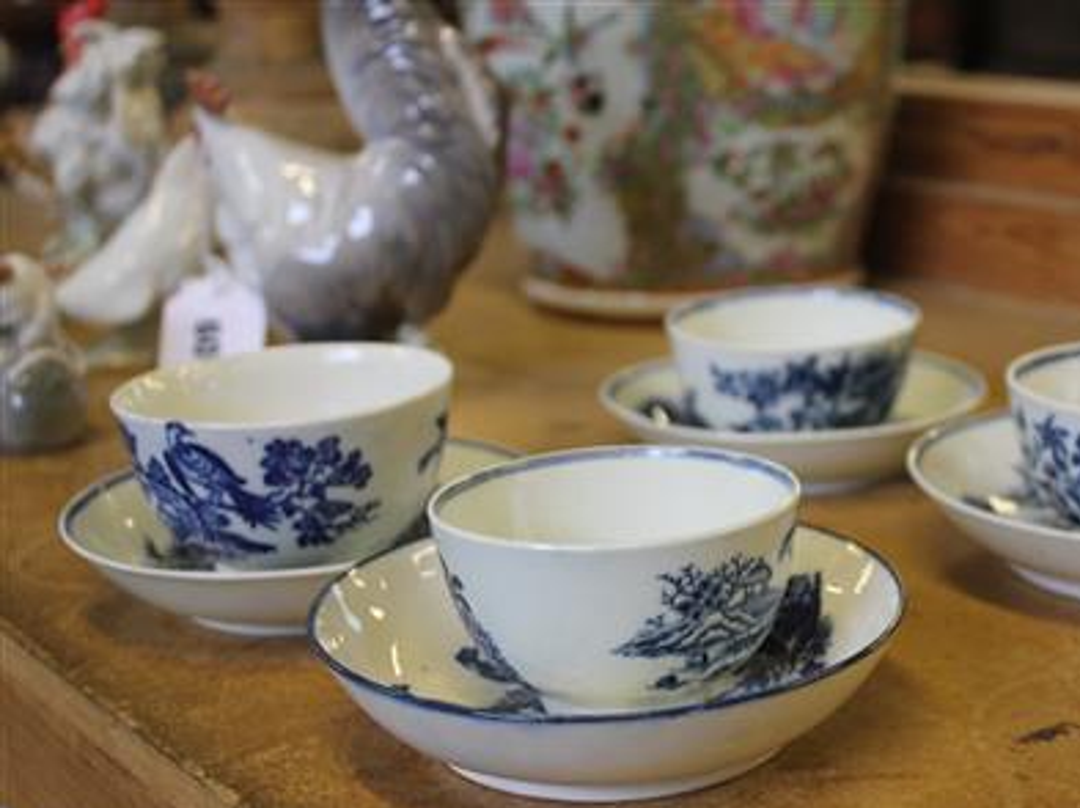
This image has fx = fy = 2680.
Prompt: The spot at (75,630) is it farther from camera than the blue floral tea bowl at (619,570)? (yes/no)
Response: yes

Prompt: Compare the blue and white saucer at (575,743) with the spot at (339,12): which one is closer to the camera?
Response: blue and white saucer at (575,743)

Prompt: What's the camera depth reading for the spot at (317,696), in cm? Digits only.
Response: 59.9

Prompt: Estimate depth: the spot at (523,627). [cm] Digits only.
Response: 55.1

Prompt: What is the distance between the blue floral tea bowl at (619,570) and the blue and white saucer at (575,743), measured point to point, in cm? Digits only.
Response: 3.6

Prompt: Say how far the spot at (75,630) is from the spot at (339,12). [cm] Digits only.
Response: 23.4

